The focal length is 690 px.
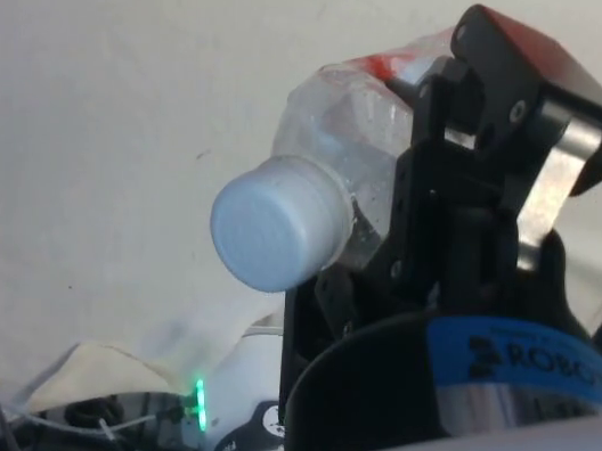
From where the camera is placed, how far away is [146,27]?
56.7 cm

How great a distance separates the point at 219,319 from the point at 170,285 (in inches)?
2.96

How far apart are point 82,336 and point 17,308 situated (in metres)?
0.079

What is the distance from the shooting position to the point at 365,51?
2.015 feet

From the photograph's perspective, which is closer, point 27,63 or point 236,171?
point 27,63

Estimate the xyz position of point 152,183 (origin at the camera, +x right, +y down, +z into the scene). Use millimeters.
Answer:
(-142, -40, 666)

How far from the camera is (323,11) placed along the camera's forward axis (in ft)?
1.920

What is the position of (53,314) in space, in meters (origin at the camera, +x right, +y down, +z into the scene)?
(-0.266, 0.096, 0.753)

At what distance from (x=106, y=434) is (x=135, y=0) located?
1.774 ft

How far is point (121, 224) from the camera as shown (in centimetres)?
69.2

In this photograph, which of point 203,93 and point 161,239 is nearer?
point 203,93

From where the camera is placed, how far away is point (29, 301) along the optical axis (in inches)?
28.91

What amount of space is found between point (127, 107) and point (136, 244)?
159 millimetres

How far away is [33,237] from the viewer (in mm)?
683

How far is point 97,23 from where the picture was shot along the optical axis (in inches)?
21.98

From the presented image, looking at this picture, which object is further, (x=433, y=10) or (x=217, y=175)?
(x=217, y=175)

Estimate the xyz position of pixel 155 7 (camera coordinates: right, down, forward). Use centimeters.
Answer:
(-11.6, -17.5, 55.8)

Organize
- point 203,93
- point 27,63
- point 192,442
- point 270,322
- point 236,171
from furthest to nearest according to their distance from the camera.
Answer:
point 192,442 → point 270,322 → point 236,171 → point 203,93 → point 27,63

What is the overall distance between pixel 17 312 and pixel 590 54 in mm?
633

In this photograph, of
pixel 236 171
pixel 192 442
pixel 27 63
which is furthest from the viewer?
pixel 192 442

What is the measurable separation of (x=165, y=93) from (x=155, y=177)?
3.54 inches

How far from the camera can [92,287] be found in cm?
73.8

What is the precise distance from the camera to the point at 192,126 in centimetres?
63.4
